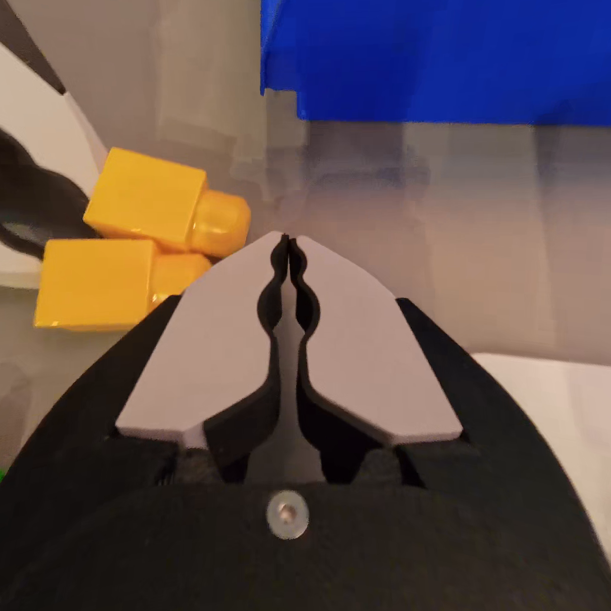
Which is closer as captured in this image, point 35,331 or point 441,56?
point 441,56

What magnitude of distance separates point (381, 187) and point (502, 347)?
0.093 m

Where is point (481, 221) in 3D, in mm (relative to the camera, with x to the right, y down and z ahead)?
(86, -43, 181)

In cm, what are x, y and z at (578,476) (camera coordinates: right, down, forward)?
(11.0, 6.8, 16.5)

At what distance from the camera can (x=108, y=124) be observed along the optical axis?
0.548ft

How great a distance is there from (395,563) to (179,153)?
0.176 meters

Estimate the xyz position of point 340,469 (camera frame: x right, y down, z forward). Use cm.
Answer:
(1.3, 6.4, 15.7)

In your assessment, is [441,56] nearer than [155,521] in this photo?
No

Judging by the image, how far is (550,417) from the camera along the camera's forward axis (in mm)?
168

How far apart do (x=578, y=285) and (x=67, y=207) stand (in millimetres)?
245

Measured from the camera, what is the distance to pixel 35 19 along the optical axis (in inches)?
6.70

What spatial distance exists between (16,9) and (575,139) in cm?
30.9

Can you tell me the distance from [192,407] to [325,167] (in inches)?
5.60

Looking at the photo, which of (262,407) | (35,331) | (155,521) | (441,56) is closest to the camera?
(155,521)

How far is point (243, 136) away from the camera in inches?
6.86

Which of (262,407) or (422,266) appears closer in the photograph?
(262,407)

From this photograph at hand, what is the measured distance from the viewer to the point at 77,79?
0.169 m

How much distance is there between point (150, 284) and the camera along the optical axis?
0.130 m

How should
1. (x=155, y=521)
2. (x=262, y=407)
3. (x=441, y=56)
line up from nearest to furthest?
(x=155, y=521)
(x=262, y=407)
(x=441, y=56)

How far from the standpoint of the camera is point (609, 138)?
0.641 feet

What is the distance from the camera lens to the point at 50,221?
158 mm

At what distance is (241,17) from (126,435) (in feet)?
0.717

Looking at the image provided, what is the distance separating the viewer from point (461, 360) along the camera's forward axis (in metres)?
0.083
